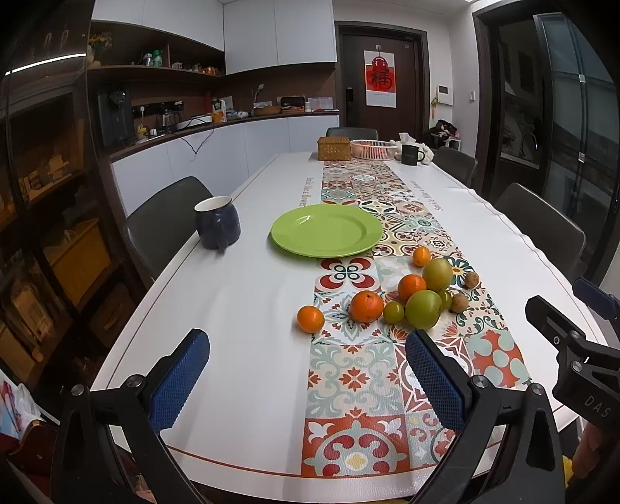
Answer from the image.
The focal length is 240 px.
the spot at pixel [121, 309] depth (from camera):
0.91 meters.
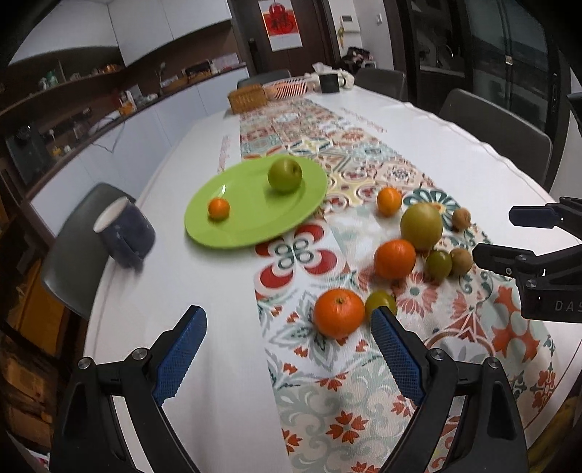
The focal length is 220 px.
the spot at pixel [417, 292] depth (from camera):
0.18 meters.
